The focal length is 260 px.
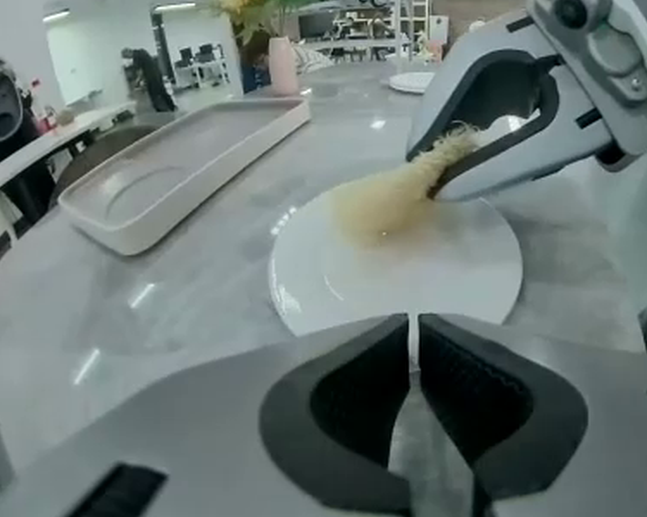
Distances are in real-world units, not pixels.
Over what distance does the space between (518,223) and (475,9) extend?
6031mm

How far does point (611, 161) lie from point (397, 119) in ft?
0.95

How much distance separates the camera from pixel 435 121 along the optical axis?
115 mm

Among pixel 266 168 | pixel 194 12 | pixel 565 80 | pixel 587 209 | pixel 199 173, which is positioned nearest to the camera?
pixel 565 80

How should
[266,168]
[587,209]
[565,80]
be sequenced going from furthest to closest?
[266,168]
[587,209]
[565,80]

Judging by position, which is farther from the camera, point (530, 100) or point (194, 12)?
point (194, 12)

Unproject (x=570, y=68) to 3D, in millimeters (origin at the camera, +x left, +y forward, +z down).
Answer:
(-112, 63, -86)

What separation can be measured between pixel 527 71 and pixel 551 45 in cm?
2.0

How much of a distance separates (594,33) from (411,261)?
0.513ft

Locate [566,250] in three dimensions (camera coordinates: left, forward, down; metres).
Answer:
(-0.156, 0.125, 0.004)

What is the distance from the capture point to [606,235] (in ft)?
0.39

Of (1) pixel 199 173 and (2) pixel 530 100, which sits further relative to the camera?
(1) pixel 199 173

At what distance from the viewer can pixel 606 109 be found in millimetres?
57

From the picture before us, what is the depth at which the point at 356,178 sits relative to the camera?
0.774 feet

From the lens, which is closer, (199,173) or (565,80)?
(565,80)

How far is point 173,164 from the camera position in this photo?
31.4cm

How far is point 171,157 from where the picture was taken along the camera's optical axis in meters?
0.33

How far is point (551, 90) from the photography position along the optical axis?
0.240 ft

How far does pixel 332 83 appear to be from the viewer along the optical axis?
545 millimetres

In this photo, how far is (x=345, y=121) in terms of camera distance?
346 mm

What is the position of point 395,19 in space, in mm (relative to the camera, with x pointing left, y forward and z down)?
(-522, 1713, -2196)

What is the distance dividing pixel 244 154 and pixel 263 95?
36.2 centimetres

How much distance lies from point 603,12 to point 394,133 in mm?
266
